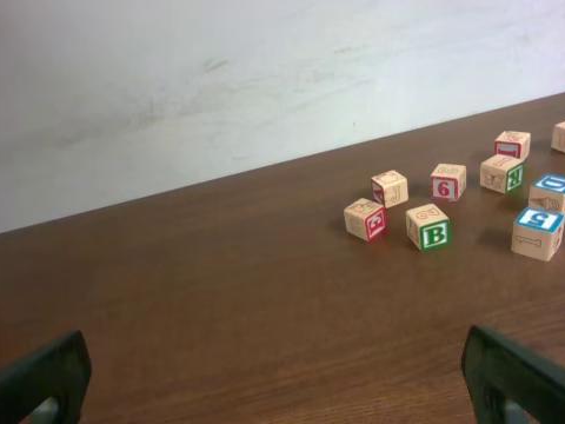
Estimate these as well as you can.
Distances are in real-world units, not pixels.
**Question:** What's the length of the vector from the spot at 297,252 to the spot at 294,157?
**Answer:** approx. 0.256 meters

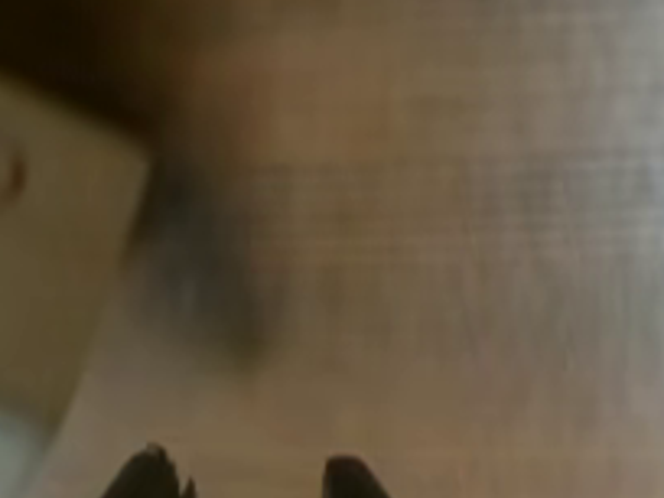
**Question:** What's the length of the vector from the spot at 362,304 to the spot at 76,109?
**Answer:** approx. 0.033 meters

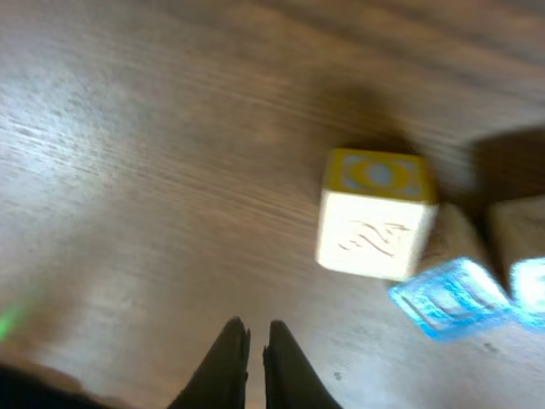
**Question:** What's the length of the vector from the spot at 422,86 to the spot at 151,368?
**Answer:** approx. 0.239 meters

